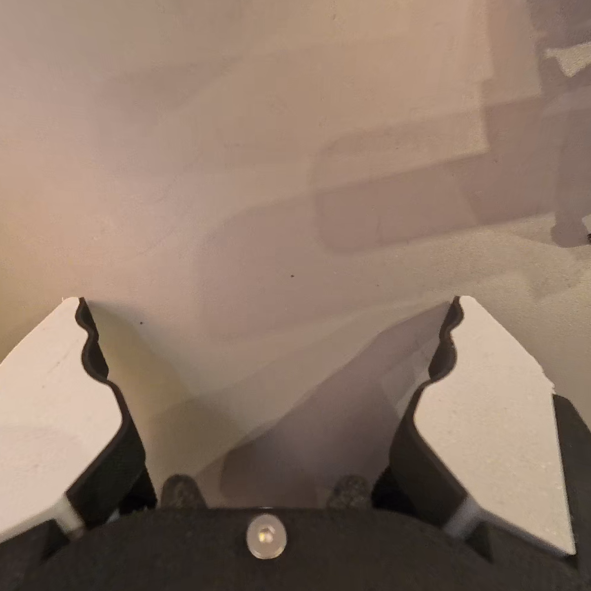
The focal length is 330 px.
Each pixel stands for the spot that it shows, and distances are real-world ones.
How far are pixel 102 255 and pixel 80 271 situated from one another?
1.1 centimetres

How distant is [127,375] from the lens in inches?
4.91

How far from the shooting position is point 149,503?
0.120 m

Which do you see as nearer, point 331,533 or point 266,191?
point 331,533

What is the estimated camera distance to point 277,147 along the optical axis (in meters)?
0.141

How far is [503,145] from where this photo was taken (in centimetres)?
14.8

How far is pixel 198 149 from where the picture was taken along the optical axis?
138 mm

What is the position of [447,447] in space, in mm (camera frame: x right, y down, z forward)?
(30, 30, 67)

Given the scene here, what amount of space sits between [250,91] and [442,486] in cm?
15.3

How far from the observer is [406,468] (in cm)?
7.0

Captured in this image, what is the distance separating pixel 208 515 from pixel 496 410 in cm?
6.4

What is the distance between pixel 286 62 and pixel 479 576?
17.2 cm

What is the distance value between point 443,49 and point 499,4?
32mm

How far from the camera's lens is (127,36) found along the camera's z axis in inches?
5.53

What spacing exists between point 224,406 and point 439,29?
18.3 centimetres

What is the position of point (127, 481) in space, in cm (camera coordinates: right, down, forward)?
(-3.6, 4.0, 6.6)

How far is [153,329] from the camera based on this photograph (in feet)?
0.419

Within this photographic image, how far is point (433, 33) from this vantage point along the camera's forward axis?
0.497 feet

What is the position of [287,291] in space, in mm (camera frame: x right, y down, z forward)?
(-4, -1, 134)

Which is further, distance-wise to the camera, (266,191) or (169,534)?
(266,191)
